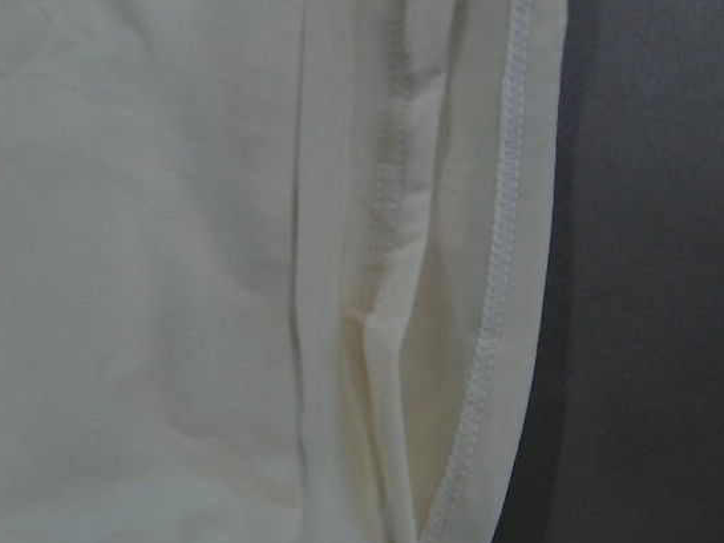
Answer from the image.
**Question:** Tell me the distance from the viewpoint to point column 112, row 426.
Options: 86 cm | 11 cm | 22 cm | 43 cm
**Answer:** 22 cm

**Question:** Using depth, how far is point column 71, row 402 from point column 209, row 44?
Options: 14 cm | 7 cm
**Answer:** 14 cm

**Question:** distance camera point column 71, row 402
Options: 22 cm | 39 cm
**Answer:** 22 cm

**Question:** Along the viewing direction, how far away is point column 436, row 302?
Options: 29 cm | 20 cm
**Answer:** 20 cm

**Question:** Distance of point column 682, row 51 from the lens?
Options: 41 cm | 20 cm
**Answer:** 20 cm

**Question:** Depth estimate for point column 328, row 408, please.
Options: 5 cm | 2 cm | 10 cm | 21 cm
**Answer:** 21 cm

**Question:** Depth reading at point column 209, row 44?
Options: 22 cm | 83 cm | 161 cm | 43 cm
**Answer:** 22 cm

**Question:** Now find how far point column 112, row 426 is from point column 682, row 51.
Options: 66 cm | 39 cm | 14 cm | 23 cm
**Answer:** 23 cm

